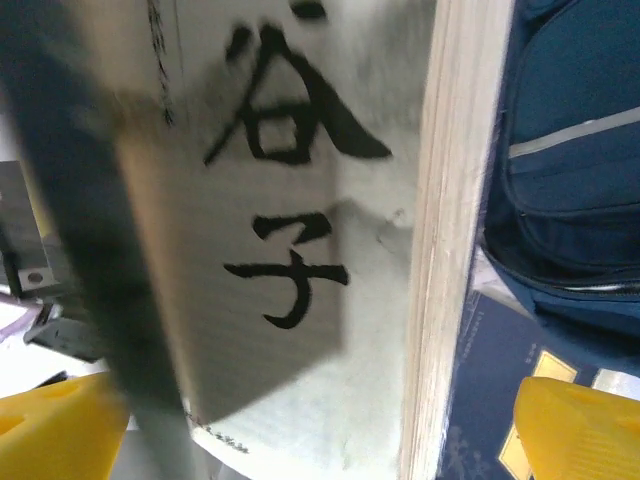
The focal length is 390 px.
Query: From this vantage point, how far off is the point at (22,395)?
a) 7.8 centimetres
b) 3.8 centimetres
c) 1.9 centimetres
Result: a
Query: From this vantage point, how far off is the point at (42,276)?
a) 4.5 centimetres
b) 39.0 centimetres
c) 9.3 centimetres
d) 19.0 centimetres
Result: d
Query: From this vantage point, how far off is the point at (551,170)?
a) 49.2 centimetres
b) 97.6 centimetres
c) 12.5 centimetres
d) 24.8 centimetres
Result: d
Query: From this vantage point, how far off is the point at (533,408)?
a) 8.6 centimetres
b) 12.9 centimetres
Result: a
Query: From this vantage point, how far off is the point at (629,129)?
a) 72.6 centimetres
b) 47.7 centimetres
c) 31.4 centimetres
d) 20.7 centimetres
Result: d
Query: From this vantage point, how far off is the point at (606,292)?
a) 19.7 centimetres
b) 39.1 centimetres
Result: a
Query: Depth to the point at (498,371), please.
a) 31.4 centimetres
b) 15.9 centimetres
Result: a
